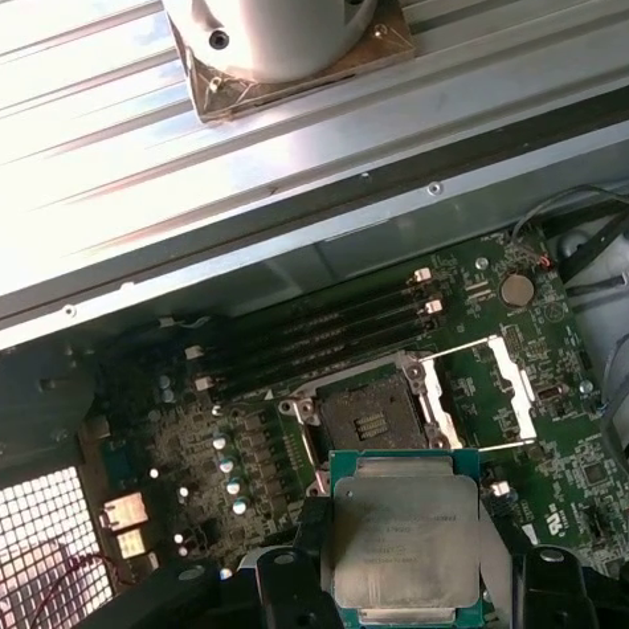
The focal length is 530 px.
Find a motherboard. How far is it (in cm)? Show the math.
Position in the image: (449, 350)
Opposite edges: (147, 510), (597, 393)
Size in pixels = √((597 - 147)² + (510 - 393)²) = 465 px
Real size ≈ 28.3 cm
Depth = focal length × real size / size in pixels = 530 × 28.3 / 465 = 32.3 cm
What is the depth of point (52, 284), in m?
0.187
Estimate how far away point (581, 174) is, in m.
0.268
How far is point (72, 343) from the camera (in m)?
0.264
